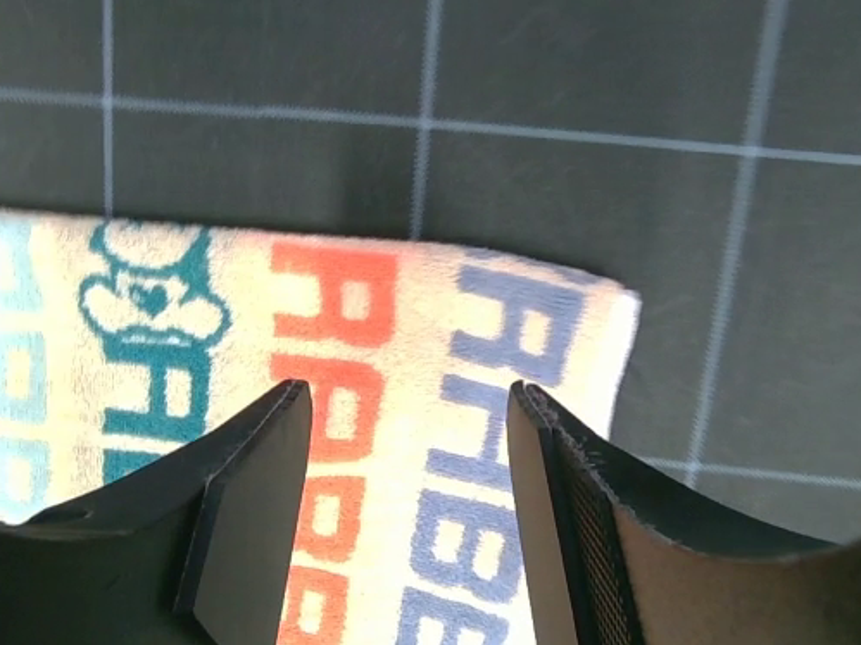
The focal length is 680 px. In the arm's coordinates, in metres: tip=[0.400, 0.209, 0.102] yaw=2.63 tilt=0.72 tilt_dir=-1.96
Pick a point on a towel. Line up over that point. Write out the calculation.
Towel: pixel (64, 347)
Spot straight below the gripper: (435, 332)
Gap right in the picture ≈ -0.135 m
Gap up in the picture ≈ -0.009 m
Picture right, in the arm's axes = (cos(yaw), sin(yaw)) = (cos(2.63), sin(2.63)) = (-0.872, 0.490)
Picture up, in the arm's axes = (-sin(yaw), cos(yaw)) = (-0.490, -0.872)
Move = gap right × picture right + gap up × picture up = -0.135 × (-0.872, 0.490) + (-0.009) × (-0.490, -0.872) = (0.122, -0.058) m
New position = tip + move = (0.400, 0.209) + (0.122, -0.058) = (0.522, 0.151) m
Length of the move = √(0.122² + (-0.058)²) = 0.135 m
Lined up before moving (within 0.02 m)? 0.135 ≥ 0.02, so no
